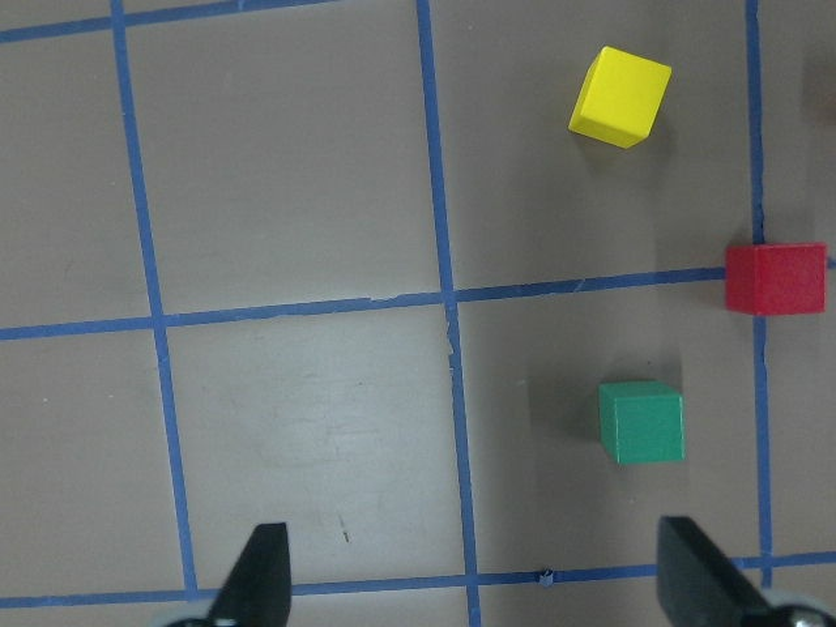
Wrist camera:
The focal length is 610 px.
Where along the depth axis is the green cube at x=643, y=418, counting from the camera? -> Approximately 43.5 cm.
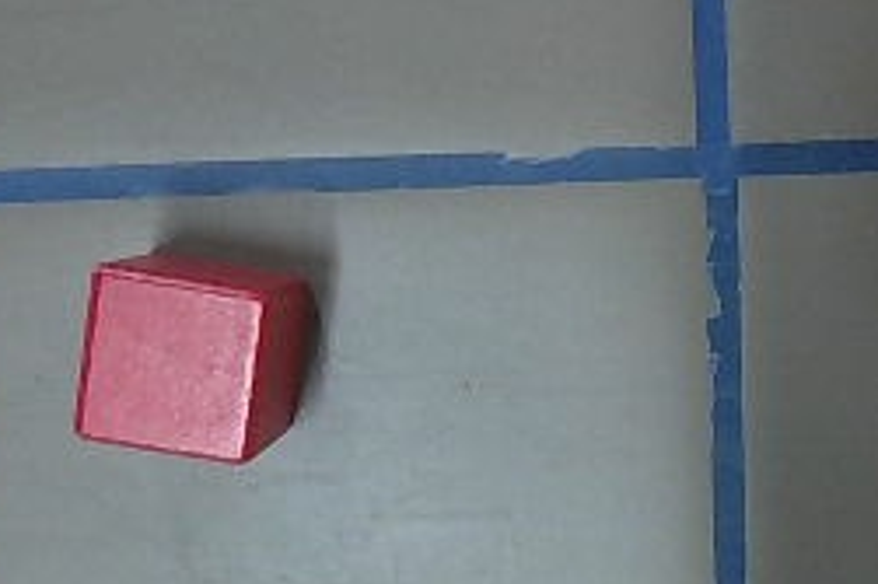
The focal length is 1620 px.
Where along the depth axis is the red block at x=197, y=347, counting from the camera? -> Approximately 44.0 cm.
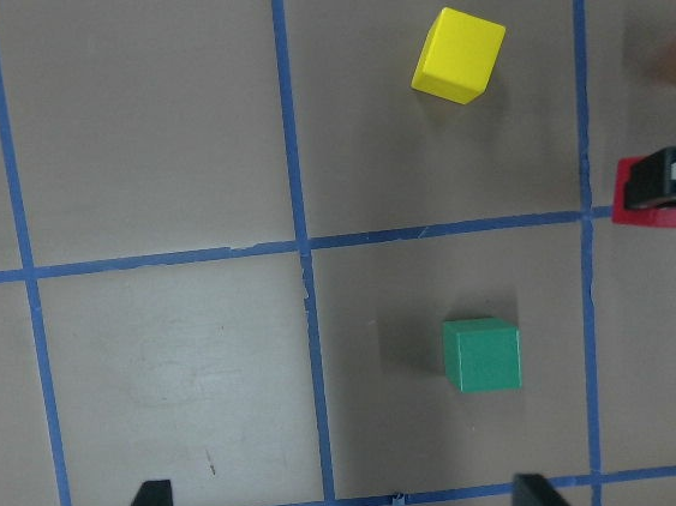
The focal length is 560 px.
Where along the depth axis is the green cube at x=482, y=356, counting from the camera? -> Approximately 43.6 cm.
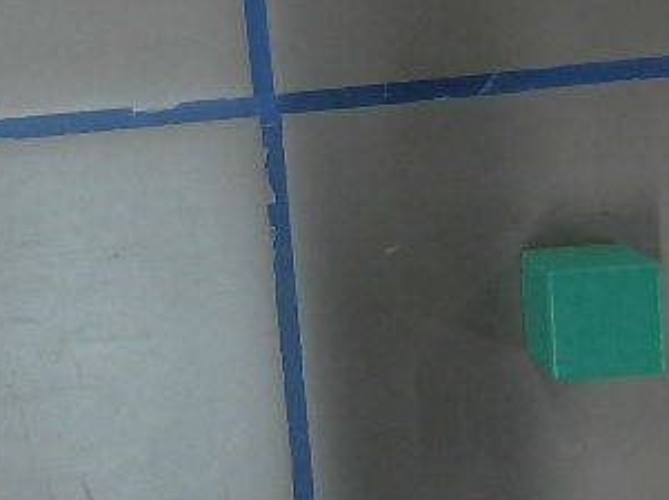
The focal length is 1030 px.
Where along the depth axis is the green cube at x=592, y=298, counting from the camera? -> Approximately 43.9 cm.
